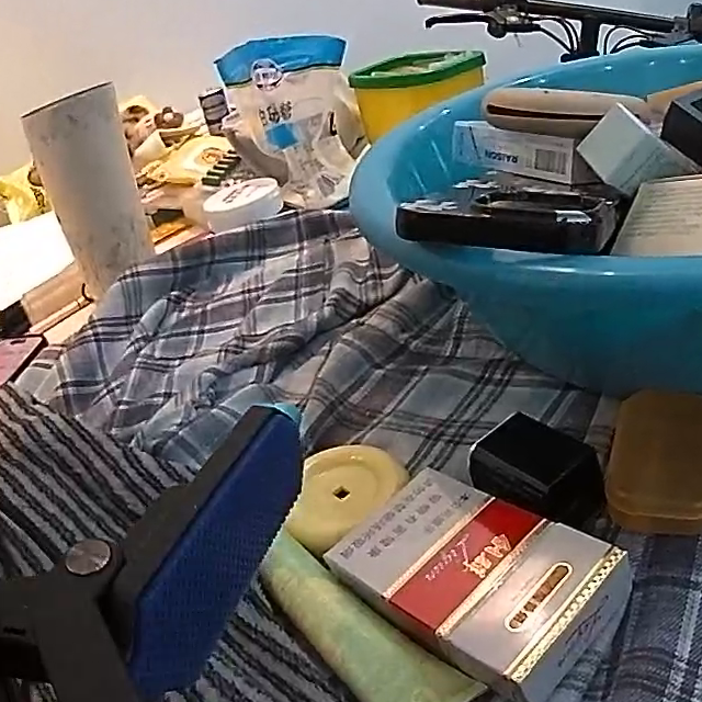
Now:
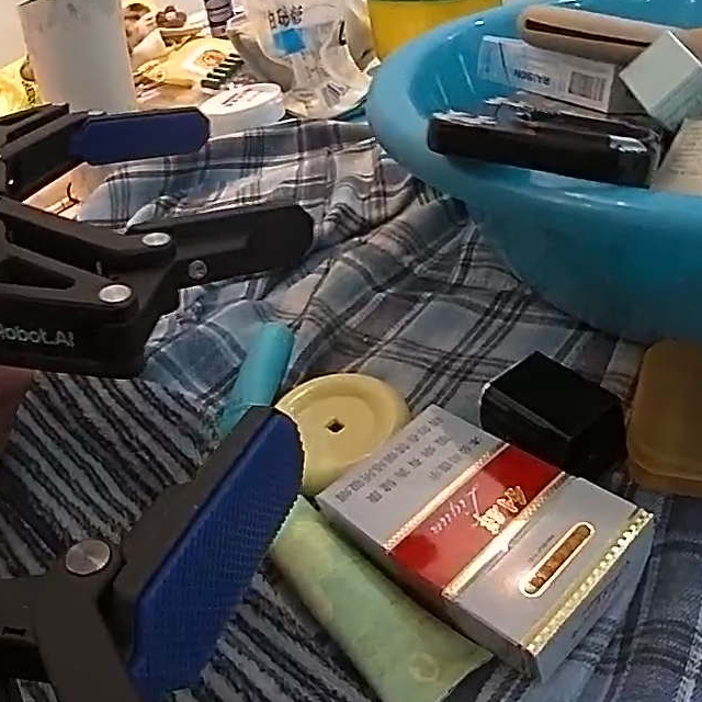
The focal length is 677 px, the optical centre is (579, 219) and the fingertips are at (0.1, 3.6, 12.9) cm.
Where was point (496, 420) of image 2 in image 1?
[484, 477]
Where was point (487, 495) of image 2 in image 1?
[475, 544]
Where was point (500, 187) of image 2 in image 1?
[468, 266]
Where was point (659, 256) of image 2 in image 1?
[625, 315]
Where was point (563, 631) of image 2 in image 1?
[545, 661]
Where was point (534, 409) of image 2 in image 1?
[515, 464]
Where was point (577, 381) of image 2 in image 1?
[556, 436]
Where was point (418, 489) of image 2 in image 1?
[414, 543]
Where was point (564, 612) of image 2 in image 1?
[545, 643]
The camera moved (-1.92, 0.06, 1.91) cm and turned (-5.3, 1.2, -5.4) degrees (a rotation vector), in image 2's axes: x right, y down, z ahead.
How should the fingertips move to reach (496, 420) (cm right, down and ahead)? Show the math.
Match in image 1: (484, 477)
Lens distortion: too large to triangulate
Depth by eye ≈ 21.6 cm
Right of the camera ≈ -2.7 cm
Down from the camera ≈ 6.7 cm
Offset = (right, down, depth) − fingertips = (-2.7, 6.7, 21.6) − (0.1, 3.6, 12.9) = (-2.8, 3.1, 8.7) cm
If I closed now, would that point be between the fingertips? no
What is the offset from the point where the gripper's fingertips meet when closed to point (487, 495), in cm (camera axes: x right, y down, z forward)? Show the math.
Match in image 1: (475, 544)
Lens distortion: too large to triangulate
Depth by eye ≈ 18.6 cm
Right of the camera ≈ -2.7 cm
Down from the camera ≈ 8.1 cm
Offset = (right, down, depth) − fingertips = (-2.7, 8.1, 18.6) − (0.1, 3.6, 12.9) = (-2.8, 4.5, 5.7) cm
If I closed now, would that point be between the fingertips? no
